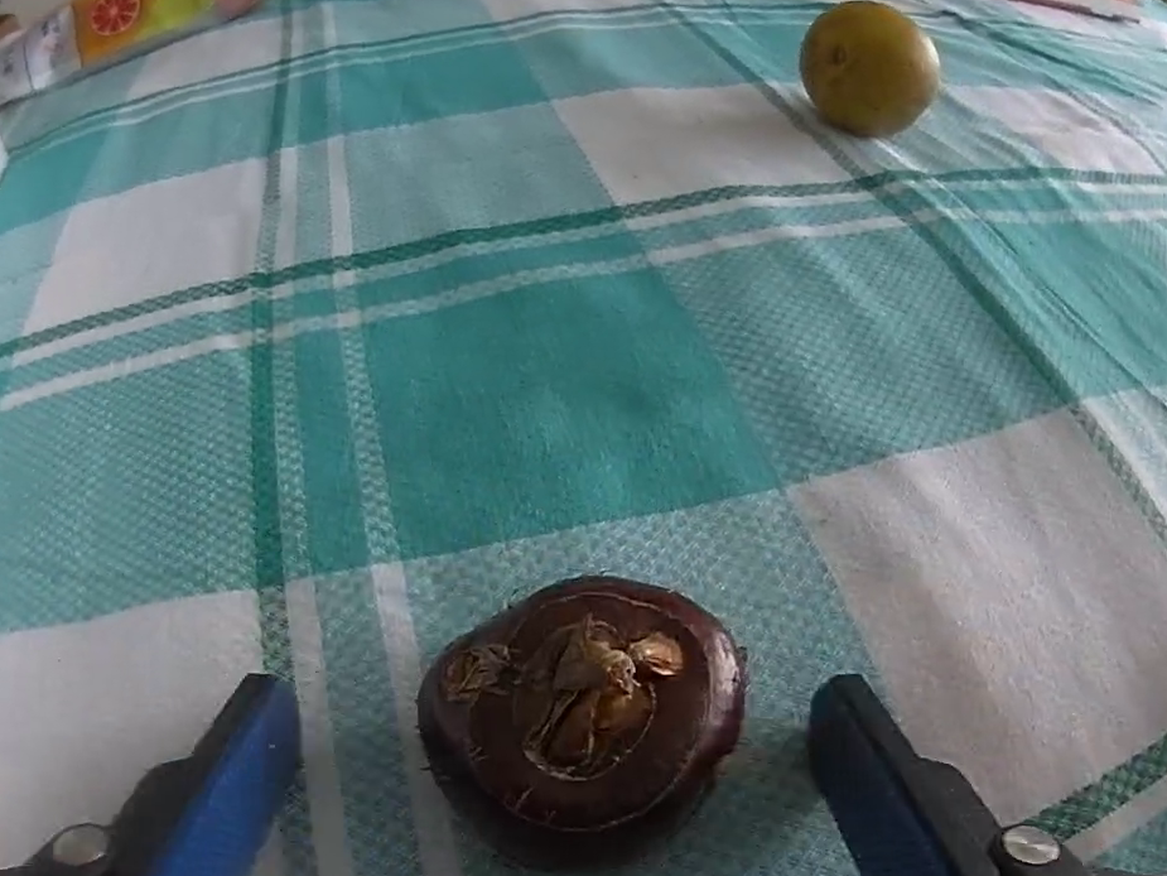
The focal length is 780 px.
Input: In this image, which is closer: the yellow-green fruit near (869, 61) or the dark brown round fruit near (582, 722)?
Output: the dark brown round fruit
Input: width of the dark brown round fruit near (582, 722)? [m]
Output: approximately 0.045 m
